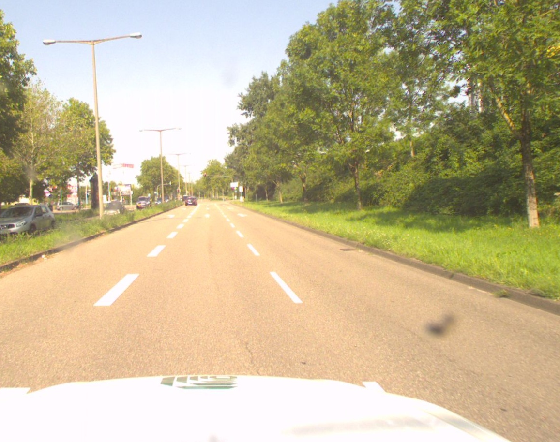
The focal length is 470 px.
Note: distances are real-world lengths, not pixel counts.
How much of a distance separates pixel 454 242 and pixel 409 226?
4906mm

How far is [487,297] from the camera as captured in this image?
7.88 meters

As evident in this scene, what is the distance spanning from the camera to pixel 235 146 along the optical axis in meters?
78.8

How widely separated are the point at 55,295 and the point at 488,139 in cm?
2208

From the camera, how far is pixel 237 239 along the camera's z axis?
1796 cm

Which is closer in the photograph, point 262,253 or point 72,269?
point 72,269

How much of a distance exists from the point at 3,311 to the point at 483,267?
25.5ft

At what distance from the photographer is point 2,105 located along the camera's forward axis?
73.6 feet

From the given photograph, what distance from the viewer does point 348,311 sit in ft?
22.2

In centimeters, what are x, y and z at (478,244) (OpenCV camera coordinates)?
(449, 52, 1217)

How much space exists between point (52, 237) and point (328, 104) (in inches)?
728

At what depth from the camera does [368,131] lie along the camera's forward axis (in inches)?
988

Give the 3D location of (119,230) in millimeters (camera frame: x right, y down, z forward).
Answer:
(-8066, 510, 22415)

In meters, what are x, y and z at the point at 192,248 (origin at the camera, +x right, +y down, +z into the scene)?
(-2.88, 0.87, 14.80)

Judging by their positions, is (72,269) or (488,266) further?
(72,269)

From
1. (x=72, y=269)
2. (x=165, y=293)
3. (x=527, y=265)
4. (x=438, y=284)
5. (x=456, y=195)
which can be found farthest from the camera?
(x=456, y=195)

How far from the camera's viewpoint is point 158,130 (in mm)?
56390

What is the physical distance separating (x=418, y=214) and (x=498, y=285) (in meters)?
14.4

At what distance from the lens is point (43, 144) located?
132ft

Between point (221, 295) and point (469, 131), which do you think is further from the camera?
point (469, 131)

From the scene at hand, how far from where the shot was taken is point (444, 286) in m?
8.74

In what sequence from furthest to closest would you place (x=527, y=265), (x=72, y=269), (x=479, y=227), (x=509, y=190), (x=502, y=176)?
(x=502, y=176) → (x=509, y=190) → (x=479, y=227) → (x=72, y=269) → (x=527, y=265)

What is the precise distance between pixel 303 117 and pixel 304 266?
1638 cm
